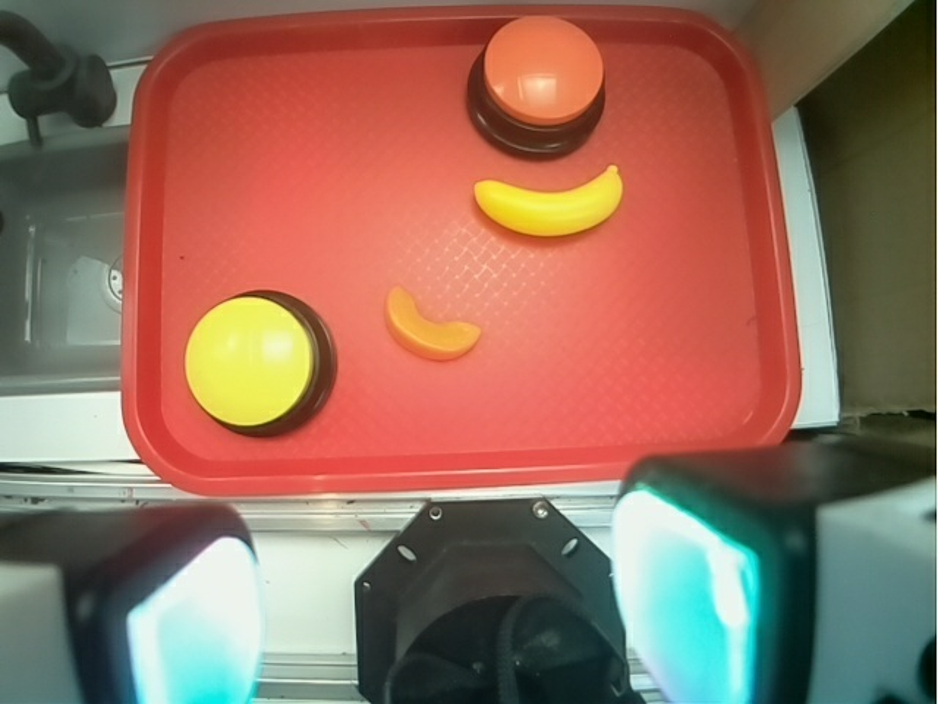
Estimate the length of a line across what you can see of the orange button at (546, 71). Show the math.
Physical size ≈ 7.1 cm
Edge pixels: (482, 71), (603, 71)
Size in the image = 603 - 482 = 121 px
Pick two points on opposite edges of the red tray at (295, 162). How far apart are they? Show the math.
Physical size ≈ 40.1 cm
Edge pixels: (124, 260), (783, 235)
Size in the image = sqrt((783 - 124)^2 + (260 - 235)^2) = 659 px
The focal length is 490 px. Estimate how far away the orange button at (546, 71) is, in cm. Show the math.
Distance from the camera = focal length * physical size / size in the image = 490 * 7.1 / 121 = 28.8 cm
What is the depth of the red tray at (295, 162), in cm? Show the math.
Distance from the camera = focal length * physical size / size in the image = 490 * 40.1 / 659 = 29.8 cm
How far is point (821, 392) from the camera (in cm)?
30.1
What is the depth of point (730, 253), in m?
0.30
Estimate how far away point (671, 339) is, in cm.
29.3
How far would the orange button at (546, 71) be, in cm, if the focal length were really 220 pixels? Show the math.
Distance from the camera = focal length * physical size / size in the image = 220 * 7.1 / 121 = 12.9 cm
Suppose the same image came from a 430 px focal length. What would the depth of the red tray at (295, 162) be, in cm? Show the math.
Distance from the camera = focal length * physical size / size in the image = 430 * 40.1 / 659 = 26.2 cm
